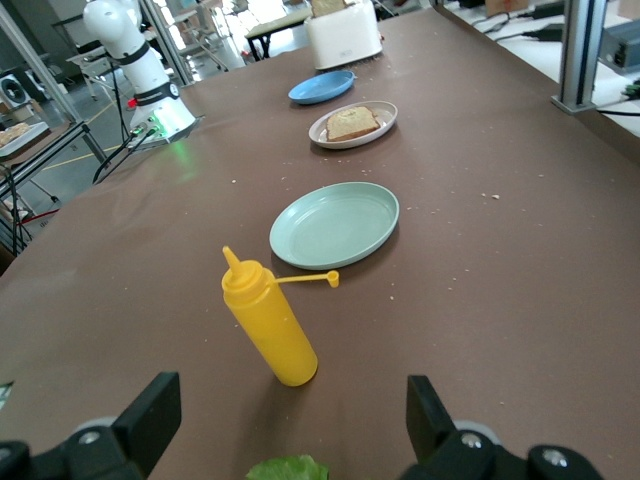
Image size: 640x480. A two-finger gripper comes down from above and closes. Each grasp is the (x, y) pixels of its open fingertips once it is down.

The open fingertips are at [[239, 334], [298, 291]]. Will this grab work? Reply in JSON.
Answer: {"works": false, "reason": "finger_hits_object"}

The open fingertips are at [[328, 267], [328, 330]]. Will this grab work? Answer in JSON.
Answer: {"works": false, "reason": "off_balance"}

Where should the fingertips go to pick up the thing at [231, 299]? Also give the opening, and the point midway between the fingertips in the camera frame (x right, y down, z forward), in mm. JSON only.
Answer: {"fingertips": [[231, 322], [260, 252]], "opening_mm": 83, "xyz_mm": [-66, 37, 337]}

